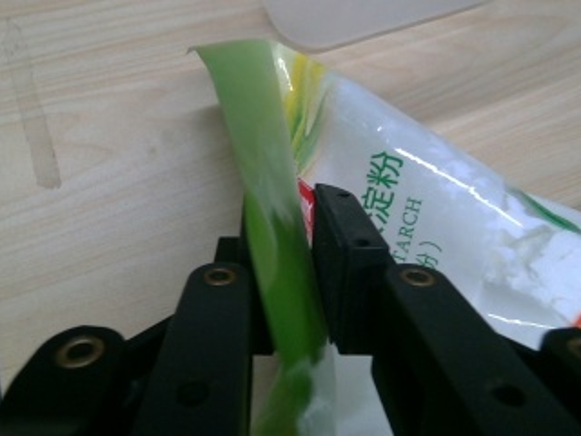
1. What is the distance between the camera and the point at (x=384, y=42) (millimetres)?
198 mm
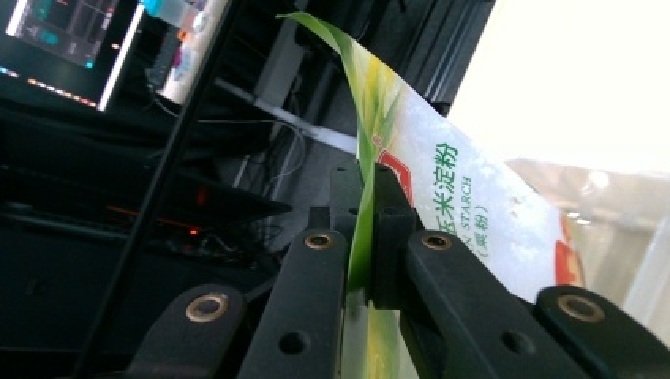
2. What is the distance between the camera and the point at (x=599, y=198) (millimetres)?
248 mm
